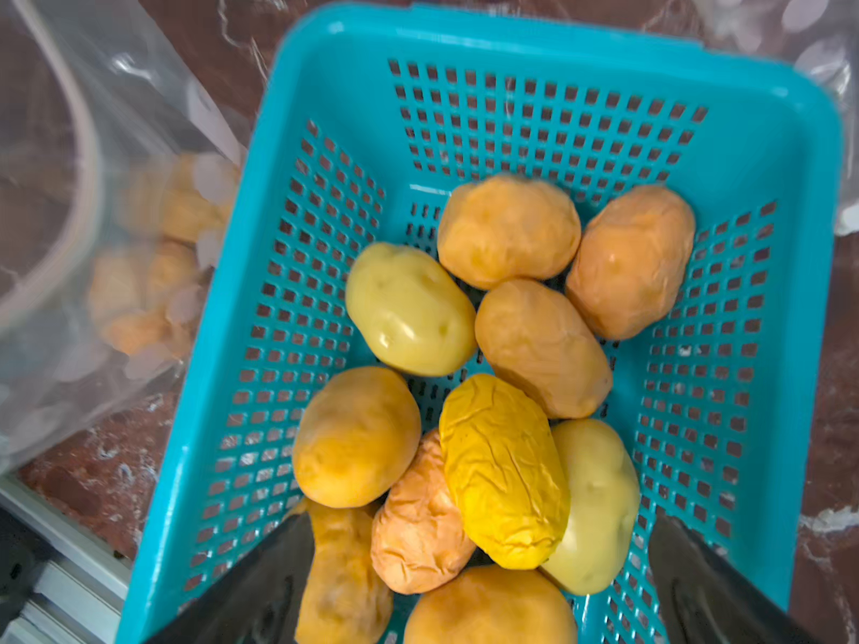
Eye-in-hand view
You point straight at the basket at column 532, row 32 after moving one inch to the right and five inches up.
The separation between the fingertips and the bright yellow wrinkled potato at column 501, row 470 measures three inches.
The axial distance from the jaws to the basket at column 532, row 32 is six inches.
